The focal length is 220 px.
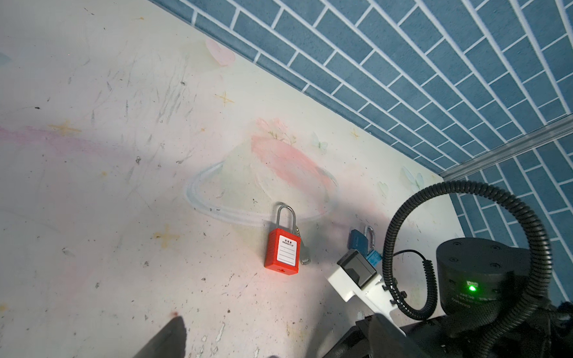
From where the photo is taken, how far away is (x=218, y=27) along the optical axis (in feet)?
1.373

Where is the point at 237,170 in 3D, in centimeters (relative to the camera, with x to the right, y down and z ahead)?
(-7.0, -0.9, 30.3)

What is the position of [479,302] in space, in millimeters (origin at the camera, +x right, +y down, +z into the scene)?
(161, 96, 182)

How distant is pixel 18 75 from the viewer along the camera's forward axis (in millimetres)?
207

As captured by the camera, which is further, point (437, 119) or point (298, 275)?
point (437, 119)

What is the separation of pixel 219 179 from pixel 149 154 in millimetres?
82

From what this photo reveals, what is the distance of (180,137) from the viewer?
0.903 feet

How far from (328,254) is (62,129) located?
346 mm

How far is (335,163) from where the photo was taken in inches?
17.71

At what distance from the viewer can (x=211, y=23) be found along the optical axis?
1.355 ft

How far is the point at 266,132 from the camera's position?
37.1cm

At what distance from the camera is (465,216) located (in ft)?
2.499

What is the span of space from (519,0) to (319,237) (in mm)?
494

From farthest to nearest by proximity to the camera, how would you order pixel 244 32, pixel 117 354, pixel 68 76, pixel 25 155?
pixel 244 32 > pixel 68 76 > pixel 25 155 > pixel 117 354

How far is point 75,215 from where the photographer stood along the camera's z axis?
0.599ft

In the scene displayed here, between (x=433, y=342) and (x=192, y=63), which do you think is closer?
(x=433, y=342)

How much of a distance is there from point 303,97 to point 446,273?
38.8cm

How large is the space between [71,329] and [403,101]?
67.4cm

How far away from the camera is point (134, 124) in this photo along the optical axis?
24.9 centimetres

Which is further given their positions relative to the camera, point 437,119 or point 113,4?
point 437,119

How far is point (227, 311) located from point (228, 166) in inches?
6.56

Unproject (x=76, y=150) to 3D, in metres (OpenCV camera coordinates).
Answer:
(-0.204, -0.026, 0.205)

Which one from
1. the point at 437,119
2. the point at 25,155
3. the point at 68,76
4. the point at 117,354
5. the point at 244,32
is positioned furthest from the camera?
the point at 437,119
